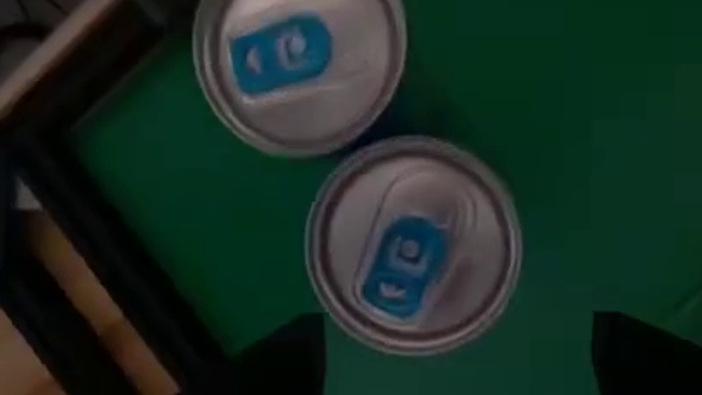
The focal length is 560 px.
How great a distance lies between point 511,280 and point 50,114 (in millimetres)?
262

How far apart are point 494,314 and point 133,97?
237 millimetres

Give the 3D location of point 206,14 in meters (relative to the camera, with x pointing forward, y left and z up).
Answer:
(0.141, 0.034, 0.043)

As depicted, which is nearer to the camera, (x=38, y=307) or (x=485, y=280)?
(x=485, y=280)

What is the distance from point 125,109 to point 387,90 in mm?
212

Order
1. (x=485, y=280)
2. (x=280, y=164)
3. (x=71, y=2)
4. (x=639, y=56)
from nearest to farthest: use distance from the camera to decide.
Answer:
(x=485, y=280)
(x=639, y=56)
(x=280, y=164)
(x=71, y=2)

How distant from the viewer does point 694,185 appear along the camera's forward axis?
23.6 cm

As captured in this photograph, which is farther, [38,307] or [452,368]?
[38,307]

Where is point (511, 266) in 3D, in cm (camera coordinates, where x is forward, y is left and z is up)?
(12.8, -3.8, -1.6)

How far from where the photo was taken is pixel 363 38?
0.131m

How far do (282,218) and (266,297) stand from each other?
4.2 centimetres

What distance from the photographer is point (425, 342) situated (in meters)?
0.132

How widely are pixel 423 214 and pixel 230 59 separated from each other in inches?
2.33

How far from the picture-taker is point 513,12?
253 millimetres

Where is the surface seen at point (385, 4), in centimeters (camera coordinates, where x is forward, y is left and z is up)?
(13.1, -0.8, 4.4)

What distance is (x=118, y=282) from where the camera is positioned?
0.294m

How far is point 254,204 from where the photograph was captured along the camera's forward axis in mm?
287

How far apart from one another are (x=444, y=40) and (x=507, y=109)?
1.71 inches

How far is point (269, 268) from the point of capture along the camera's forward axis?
0.939 feet

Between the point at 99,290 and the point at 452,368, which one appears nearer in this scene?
the point at 452,368

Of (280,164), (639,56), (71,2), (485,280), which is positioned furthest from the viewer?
(71,2)

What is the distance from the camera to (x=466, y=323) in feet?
0.426

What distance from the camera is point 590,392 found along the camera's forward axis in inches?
9.81
